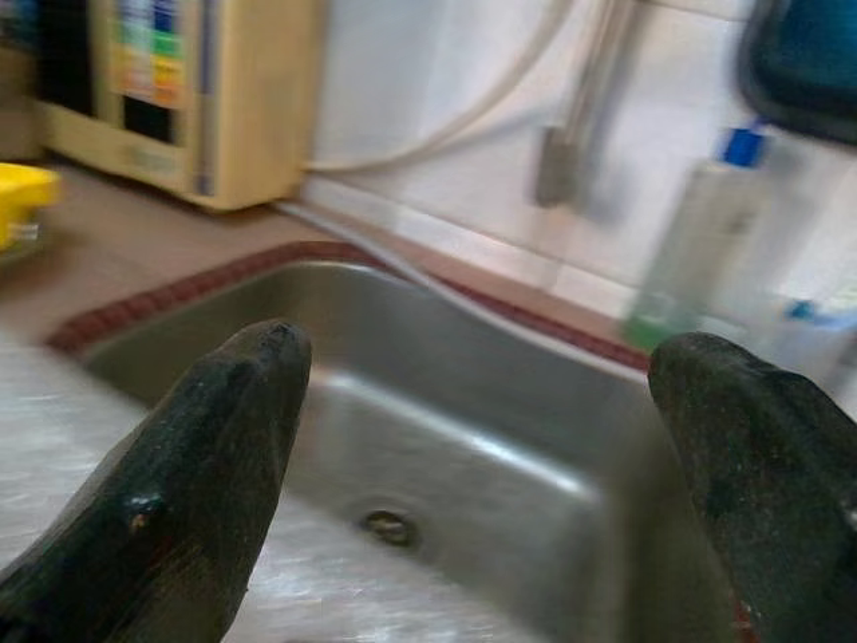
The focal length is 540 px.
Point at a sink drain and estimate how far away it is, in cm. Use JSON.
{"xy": [387, 525], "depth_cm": 45.1}
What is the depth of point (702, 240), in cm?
42.4
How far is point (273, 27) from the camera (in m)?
0.454
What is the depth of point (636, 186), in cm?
48.7
